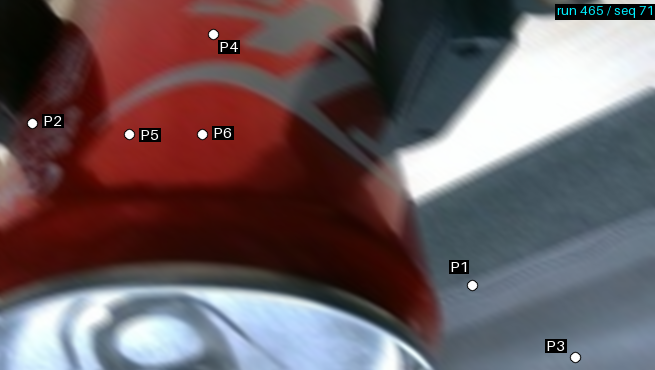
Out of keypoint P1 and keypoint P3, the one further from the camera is keypoint P3.
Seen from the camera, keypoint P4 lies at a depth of 3 inches.
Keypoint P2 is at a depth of 3 inches.
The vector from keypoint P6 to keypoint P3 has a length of 84 inches.
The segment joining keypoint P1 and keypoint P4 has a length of 65 inches.
